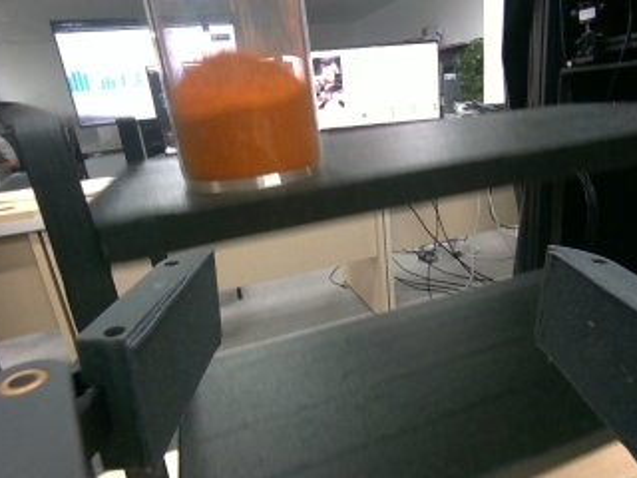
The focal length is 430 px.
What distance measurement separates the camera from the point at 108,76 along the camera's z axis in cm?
399.3

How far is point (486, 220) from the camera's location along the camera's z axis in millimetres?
2060

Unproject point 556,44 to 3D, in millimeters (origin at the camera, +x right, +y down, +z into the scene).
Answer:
(682, -557, 1194)

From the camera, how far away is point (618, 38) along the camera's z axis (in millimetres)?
1118

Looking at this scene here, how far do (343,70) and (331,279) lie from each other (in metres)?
1.14

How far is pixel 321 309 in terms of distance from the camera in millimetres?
2193

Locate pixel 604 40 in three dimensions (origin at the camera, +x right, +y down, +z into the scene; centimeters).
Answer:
(79.5, -55.2, 114.9)

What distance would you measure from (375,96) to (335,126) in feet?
0.82

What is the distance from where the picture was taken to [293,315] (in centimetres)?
216.8

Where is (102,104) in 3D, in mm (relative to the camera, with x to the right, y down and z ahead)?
(-1952, -1220, 4025)

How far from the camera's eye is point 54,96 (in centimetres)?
505.7

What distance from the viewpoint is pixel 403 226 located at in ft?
6.95

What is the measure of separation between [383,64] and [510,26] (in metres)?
0.93

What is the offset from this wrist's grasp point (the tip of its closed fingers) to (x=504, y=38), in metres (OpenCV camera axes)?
(0.559, -0.626, 1.185)

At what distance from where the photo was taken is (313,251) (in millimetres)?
1642

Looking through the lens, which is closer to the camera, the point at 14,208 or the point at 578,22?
the point at 578,22

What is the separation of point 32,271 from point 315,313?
120.0cm

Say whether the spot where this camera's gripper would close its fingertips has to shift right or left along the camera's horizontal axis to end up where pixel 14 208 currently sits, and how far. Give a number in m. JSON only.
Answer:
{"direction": "left", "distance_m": 0.957}

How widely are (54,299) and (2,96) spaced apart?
15.635ft

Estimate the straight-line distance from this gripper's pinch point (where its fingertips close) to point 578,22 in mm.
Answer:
1409

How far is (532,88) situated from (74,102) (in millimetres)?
3976

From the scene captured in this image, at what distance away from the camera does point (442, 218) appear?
2.03 m
